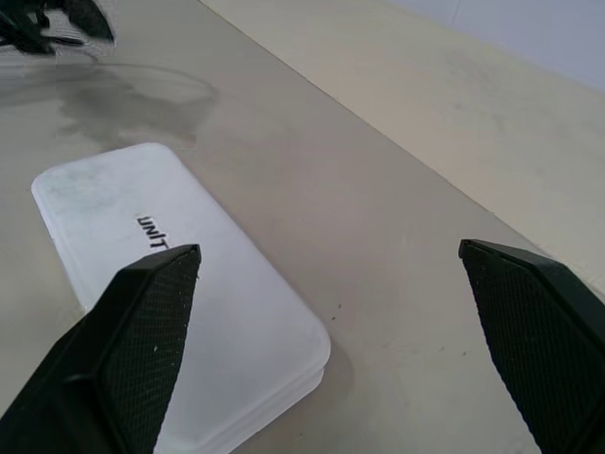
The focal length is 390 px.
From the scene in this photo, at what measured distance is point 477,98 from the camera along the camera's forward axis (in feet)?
1.55

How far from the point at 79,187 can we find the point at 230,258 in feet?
0.36

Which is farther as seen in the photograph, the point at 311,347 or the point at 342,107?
the point at 342,107

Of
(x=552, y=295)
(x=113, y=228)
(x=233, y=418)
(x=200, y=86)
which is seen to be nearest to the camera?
(x=552, y=295)

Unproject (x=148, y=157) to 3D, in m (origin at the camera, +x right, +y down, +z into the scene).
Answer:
(-0.106, -0.048, 0.263)

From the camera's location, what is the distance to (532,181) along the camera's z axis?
346 millimetres

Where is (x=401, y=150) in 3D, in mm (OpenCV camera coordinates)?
(93, -72, 363)

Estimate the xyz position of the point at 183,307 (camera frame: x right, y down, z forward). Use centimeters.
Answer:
(-2.8, 1.9, 9.0)

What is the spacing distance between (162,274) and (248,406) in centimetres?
10.2

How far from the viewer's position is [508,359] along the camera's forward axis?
7.9cm

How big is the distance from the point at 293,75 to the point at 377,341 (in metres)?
0.35

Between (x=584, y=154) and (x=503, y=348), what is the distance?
1.356 ft

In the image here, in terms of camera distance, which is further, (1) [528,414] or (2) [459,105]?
(2) [459,105]

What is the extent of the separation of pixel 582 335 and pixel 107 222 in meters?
0.22

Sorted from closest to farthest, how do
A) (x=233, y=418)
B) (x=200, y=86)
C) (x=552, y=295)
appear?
(x=552, y=295) < (x=233, y=418) < (x=200, y=86)

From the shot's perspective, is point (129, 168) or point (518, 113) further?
point (518, 113)

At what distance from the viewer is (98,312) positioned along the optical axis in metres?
0.06

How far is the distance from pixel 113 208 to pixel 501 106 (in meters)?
0.44

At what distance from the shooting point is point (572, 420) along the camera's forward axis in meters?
0.06

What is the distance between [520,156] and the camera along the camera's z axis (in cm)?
37.8

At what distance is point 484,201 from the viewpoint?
0.31 meters

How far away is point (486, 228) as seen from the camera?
0.948 feet

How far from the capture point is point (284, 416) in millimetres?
172
